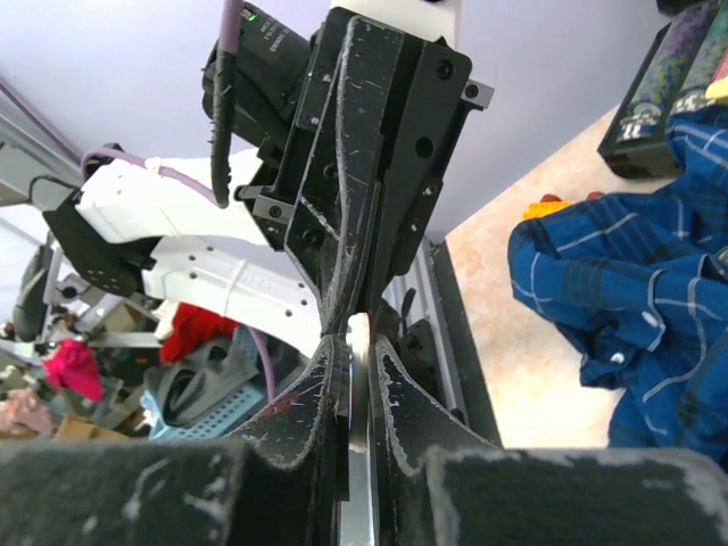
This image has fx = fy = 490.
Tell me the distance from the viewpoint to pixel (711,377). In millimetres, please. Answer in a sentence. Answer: Pixel (711,377) is at a depth of 262 mm.
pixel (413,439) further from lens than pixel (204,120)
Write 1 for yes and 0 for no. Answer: 0
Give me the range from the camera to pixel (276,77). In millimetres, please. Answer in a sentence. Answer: The estimated depth of pixel (276,77) from the camera is 275 mm.
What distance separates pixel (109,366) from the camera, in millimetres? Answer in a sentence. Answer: Pixel (109,366) has a depth from the camera of 3014 mm.
